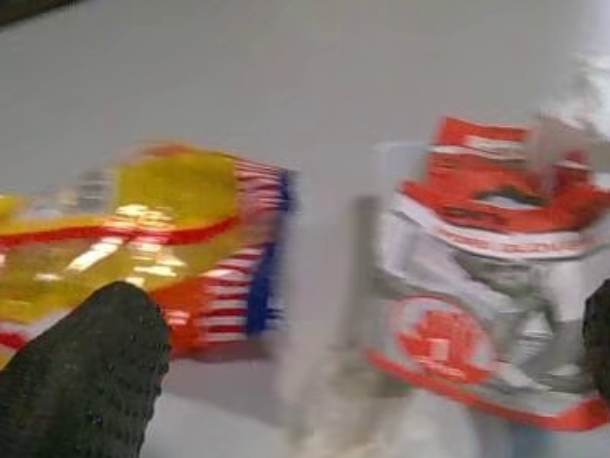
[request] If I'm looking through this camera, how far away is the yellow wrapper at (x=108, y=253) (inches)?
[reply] around 9.0 inches
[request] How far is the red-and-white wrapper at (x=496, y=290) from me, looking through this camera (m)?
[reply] around 0.175 meters
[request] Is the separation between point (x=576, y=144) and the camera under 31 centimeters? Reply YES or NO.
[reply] YES
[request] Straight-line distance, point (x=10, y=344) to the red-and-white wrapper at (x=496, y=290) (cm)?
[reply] around 14.6 centimeters
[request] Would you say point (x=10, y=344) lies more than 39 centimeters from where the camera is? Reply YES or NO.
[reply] NO
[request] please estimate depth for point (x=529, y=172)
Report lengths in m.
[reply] around 0.211 meters
